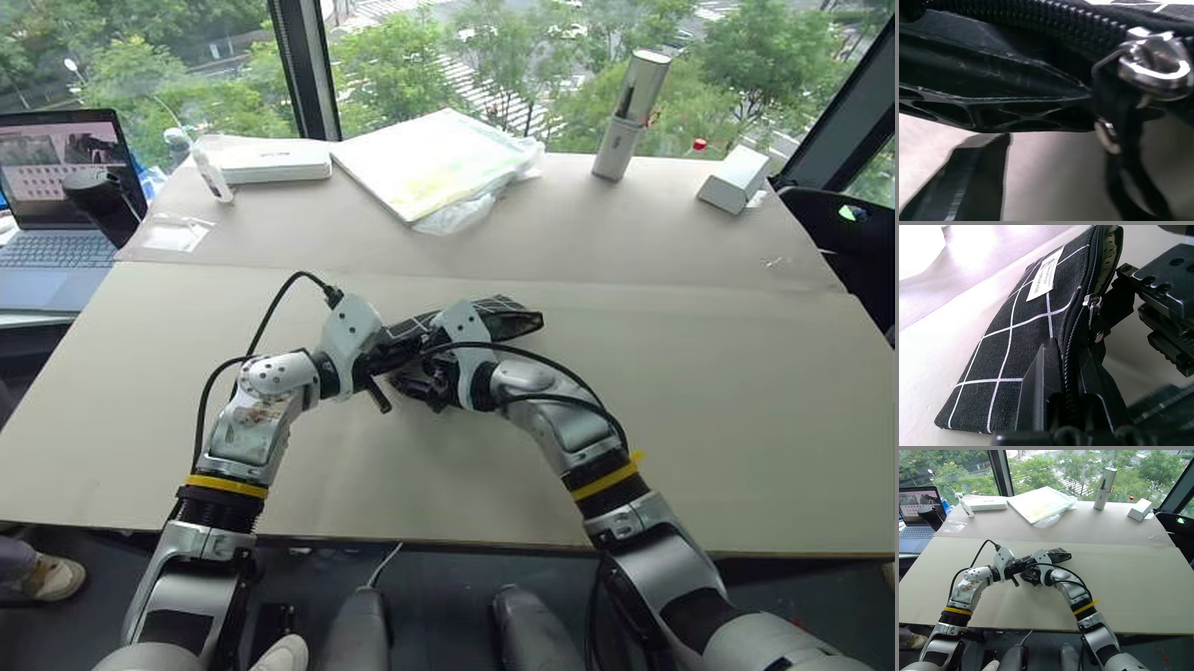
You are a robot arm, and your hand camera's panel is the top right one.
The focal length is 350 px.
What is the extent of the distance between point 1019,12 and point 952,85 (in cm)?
2.0

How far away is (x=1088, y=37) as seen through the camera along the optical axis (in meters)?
0.064

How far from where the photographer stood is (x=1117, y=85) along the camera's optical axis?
0.211 feet

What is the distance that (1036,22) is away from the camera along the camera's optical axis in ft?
0.220

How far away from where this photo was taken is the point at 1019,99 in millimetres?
72

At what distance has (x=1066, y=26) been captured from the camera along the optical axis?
0.065 m

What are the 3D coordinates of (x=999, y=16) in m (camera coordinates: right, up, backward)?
(-0.009, 0.019, -0.070)

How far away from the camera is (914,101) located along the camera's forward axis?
0.267 feet

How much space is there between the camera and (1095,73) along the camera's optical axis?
6.5 cm

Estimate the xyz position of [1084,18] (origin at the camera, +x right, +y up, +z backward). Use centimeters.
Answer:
(0.7, 1.7, -6.3)

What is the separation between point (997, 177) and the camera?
0.083m

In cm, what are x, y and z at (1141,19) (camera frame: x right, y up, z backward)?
(1.7, 1.6, -6.0)

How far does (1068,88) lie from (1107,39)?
13 millimetres

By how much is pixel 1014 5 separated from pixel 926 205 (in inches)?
1.62

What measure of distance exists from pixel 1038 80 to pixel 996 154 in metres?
0.024

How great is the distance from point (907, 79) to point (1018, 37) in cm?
2.5

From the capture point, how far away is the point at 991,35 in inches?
2.75
